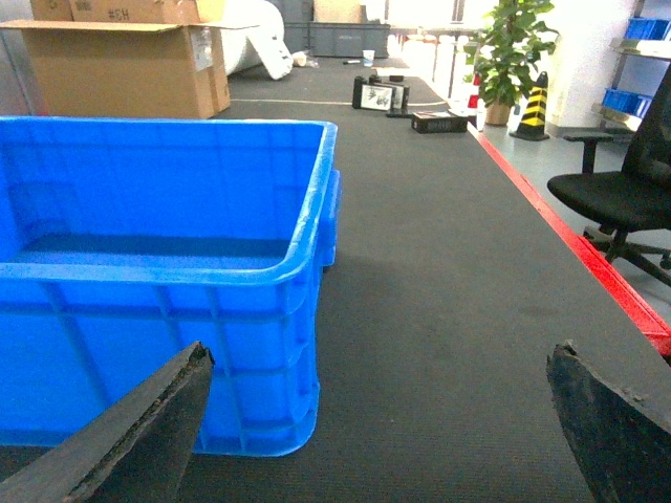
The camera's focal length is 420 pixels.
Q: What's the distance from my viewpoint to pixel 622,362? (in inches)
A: 16.0 in
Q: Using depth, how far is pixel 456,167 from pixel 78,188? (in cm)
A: 69.9 cm
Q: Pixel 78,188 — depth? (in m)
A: 0.539 m
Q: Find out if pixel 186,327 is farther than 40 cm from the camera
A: no
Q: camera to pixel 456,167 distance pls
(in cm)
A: 90.2 cm
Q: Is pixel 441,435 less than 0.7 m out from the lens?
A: yes
